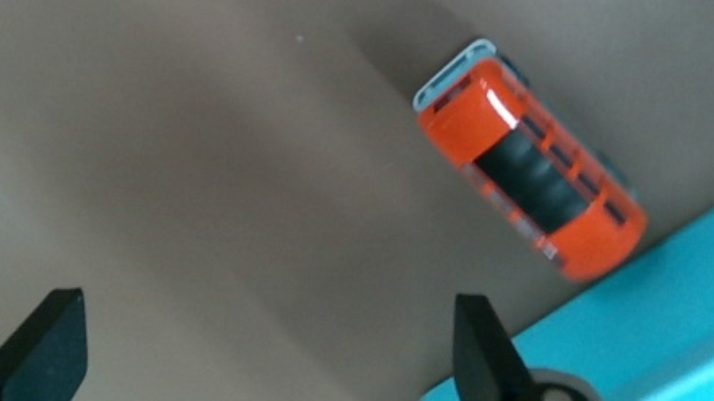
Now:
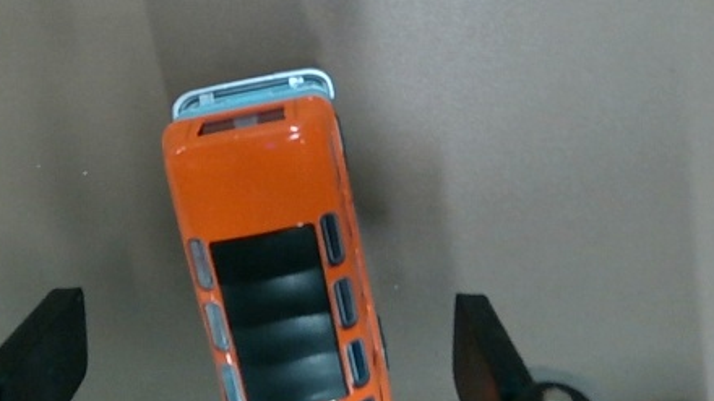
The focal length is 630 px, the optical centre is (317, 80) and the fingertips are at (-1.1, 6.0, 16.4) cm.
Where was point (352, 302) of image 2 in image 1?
[565, 153]
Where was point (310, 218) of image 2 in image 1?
[515, 122]
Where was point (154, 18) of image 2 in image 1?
[376, 63]
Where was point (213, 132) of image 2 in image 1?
[441, 107]
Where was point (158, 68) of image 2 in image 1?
[393, 88]
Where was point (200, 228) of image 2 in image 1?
[462, 157]
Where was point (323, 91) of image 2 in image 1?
[488, 52]
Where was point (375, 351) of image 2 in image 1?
[599, 172]
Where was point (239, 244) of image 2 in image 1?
[485, 155]
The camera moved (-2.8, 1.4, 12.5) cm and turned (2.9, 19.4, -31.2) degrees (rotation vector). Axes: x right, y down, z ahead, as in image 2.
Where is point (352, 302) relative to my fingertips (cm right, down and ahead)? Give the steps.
Same point in image 1: (565, 153)
Lens distortion: small
Without the rotation = (565, 153) rotated by (-2.9, -19.4, 31.2) degrees = (274, 237)
Parallax in x = 274 - 352 = -78 px
Pixels from centre = 274 - 317 = -43 px
Depth = (focal length * move right - pixels from centre * move ahead) / parallax = (630 * (-2.8) - (-43) * 12.5) / (-78) = (-1764 - (-537.5)) / (-78) = -1226.5 / (-78) = 15.7 cm
Right of the camera = (x - centre x) * depth / focal length = (352 - 317) * 15.7 / 630 = 0.9 cm
Down from the camera = (y - centre y) * depth / focal length = (302 - 80) * 15.7 / 630 = 5.5 cm
Offset = (right, down, depth) - fingertips = (0.9, 5.5, 15.7) - (-1.1, 6.0, 16.4) = (2.0, -0.5, -0.7) cm
Between the fingers? yes
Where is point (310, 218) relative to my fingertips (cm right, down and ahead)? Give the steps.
Same point in image 1: (515, 122)
Lens distortion: small
Without the rotation = (515, 122) rotated by (-2.9, -19.4, 31.2) degrees = (249, 189)
Parallax in x = 249 - 310 = -61 px
Pixels from centre = 249 - 317 = -68 px
Depth = (focal length * move right - pixels from centre * move ahead) / parallax = (630 * (-2.8) - (-68) * 12.5) / (-61) = (-1764 - (-850)) / (-61) = -914 / (-61) = 15.0 cm
Right of the camera = (x - centre x) * depth / focal length = (310 - 317) * 15.0 / 630 = -0.2 cm
Down from the camera = (y - centre y) * depth / focal length = (218 - 80) * 15.0 / 630 = 3.3 cm
Offset = (right, down, depth) - fingertips = (-0.2, 3.3, 15.0) - (-1.1, 6.0, 16.4) = (0.9, -2.7, -1.4) cm
Between the fingers? no
